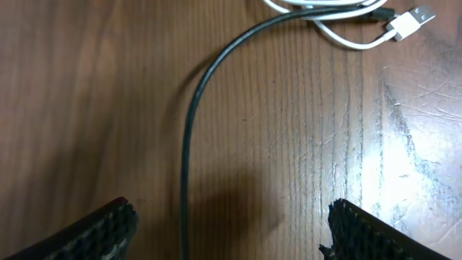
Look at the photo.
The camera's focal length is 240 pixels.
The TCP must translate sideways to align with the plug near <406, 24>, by 11.8 centimeters to the right.
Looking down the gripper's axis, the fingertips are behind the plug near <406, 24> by 10.2 centimeters.
